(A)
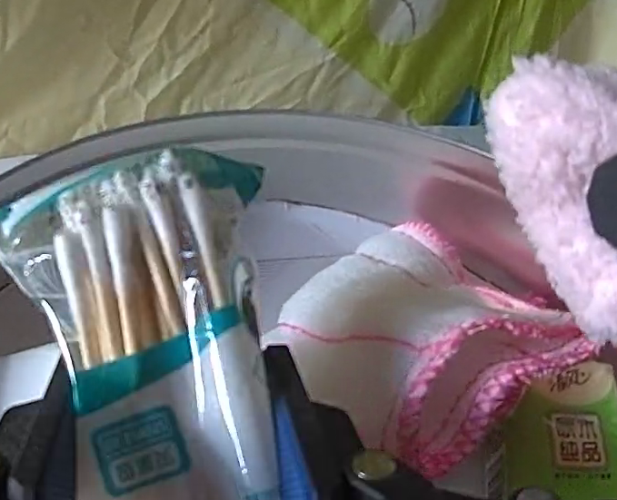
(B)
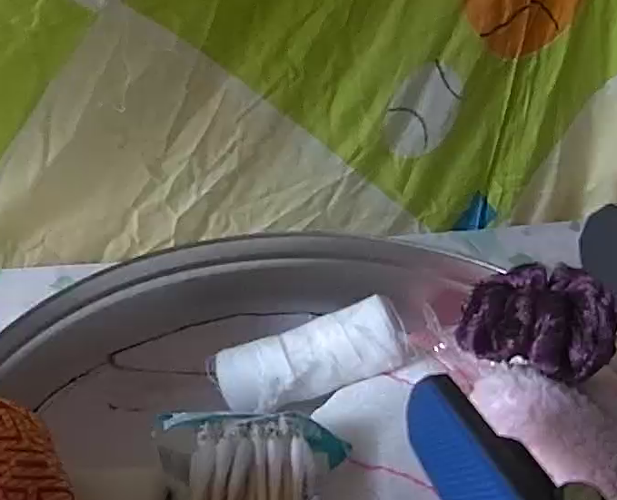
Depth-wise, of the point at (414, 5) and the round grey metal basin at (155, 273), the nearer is the round grey metal basin at (155, 273).
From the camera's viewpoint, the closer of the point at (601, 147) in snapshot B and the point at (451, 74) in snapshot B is the point at (451, 74) in snapshot B.
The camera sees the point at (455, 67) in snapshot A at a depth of 379 mm.
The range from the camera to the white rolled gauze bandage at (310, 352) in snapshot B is 232 mm.
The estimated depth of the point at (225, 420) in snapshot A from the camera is 99 mm.
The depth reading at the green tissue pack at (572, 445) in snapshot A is 155 mm.
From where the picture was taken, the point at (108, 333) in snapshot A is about 103 mm away.
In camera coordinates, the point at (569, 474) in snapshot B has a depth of 136 mm.
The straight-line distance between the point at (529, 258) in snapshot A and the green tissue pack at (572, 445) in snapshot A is 101 mm.
